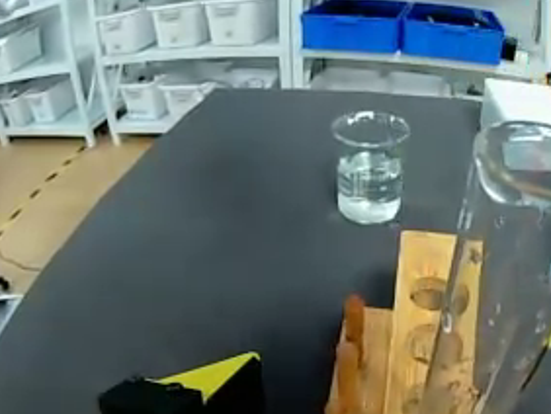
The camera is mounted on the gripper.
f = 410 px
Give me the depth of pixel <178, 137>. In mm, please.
559
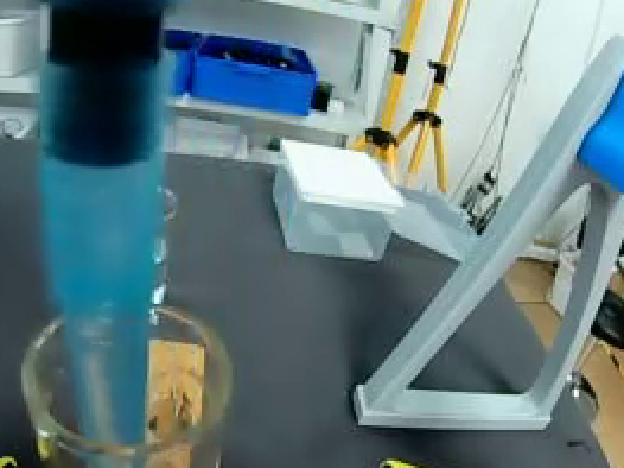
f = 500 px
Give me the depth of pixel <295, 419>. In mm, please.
302
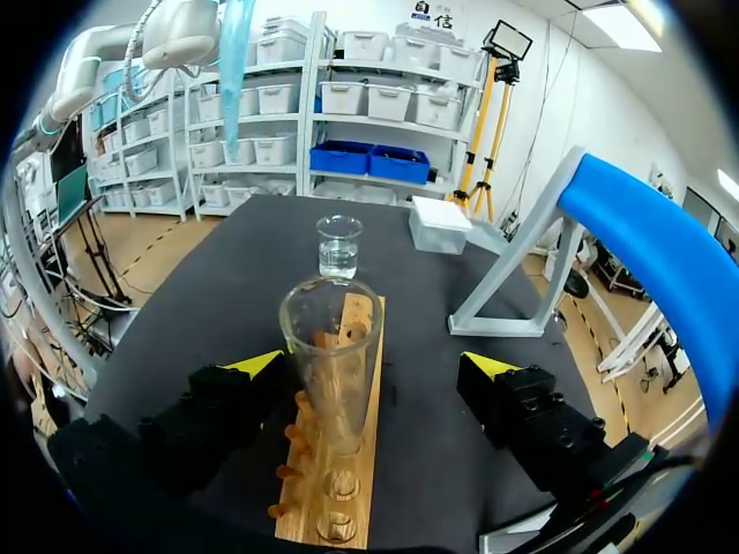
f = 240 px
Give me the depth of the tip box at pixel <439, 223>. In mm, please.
434
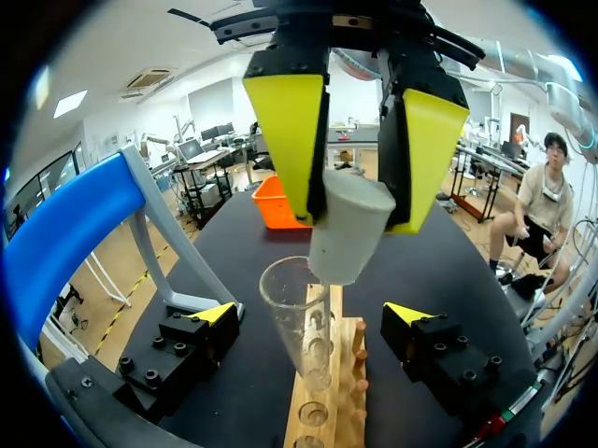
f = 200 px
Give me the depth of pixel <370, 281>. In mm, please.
312
